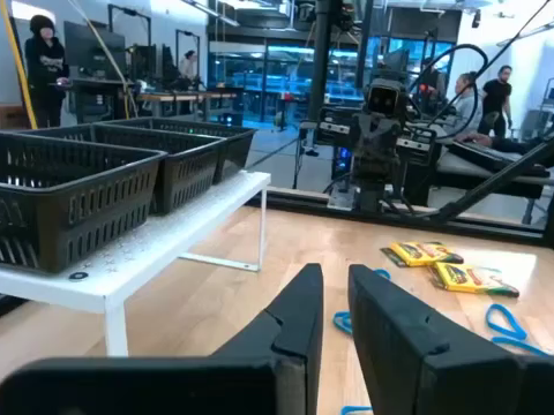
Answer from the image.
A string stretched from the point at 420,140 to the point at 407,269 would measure 19.8 centimeters.
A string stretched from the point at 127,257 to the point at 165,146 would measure 18.2 centimeters.
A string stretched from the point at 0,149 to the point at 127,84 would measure 391.3 centimeters.
